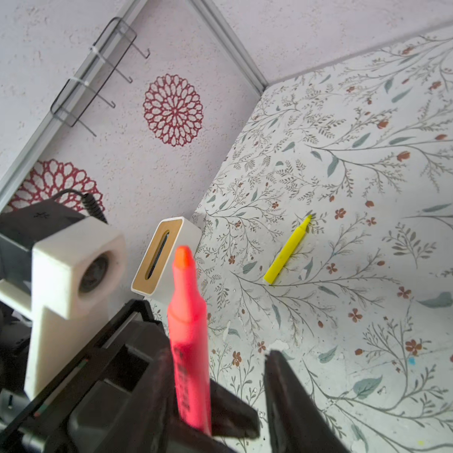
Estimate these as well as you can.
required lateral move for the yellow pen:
right
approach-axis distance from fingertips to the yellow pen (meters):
0.264
